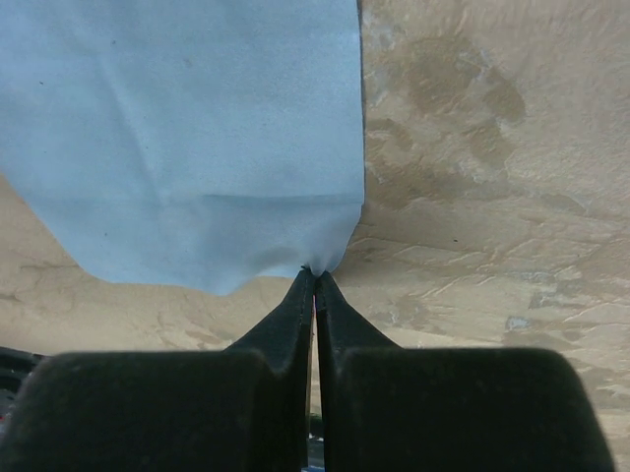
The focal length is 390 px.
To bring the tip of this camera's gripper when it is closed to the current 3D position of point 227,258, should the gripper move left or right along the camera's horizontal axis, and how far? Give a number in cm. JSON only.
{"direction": "left", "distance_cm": 3.6}

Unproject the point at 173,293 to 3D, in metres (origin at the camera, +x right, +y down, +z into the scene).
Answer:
(-0.068, 0.024, 0.178)

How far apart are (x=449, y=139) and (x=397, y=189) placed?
0.070 ft

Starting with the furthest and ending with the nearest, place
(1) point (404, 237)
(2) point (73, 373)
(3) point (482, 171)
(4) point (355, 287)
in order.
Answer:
(4) point (355, 287) > (1) point (404, 237) > (3) point (482, 171) > (2) point (73, 373)

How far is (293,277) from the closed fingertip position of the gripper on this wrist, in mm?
11

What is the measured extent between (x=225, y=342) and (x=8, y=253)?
0.111 metres

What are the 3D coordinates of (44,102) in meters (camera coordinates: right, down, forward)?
(-0.086, -0.043, 0.118)

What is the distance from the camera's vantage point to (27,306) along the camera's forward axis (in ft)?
0.703

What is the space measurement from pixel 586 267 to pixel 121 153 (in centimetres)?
15.6

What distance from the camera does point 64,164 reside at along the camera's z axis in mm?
135

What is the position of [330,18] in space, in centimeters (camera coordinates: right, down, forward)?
(0.2, -5.1, 8.8)

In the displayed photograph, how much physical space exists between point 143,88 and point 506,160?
0.103m

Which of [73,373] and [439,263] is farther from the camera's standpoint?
[439,263]

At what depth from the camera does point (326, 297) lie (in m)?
0.118

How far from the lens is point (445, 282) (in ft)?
0.459

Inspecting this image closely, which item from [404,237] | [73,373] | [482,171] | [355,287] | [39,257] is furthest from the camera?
[39,257]

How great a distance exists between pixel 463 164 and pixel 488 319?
0.234 ft

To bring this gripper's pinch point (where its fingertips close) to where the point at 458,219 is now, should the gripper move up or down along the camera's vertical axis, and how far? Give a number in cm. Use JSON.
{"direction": "up", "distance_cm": 2.3}

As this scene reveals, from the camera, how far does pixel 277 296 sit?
0.540 ft

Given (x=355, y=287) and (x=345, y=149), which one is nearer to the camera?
(x=345, y=149)

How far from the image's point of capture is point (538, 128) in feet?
0.316

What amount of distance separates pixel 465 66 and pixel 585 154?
0.132ft

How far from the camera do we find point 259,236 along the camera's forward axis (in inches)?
5.51

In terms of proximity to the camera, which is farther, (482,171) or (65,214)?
(65,214)

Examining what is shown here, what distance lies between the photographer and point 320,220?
0.129 m

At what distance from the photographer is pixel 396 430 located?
30 millimetres

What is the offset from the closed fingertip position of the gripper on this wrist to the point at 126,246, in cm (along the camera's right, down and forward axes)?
(-8.0, -1.4, 1.0)
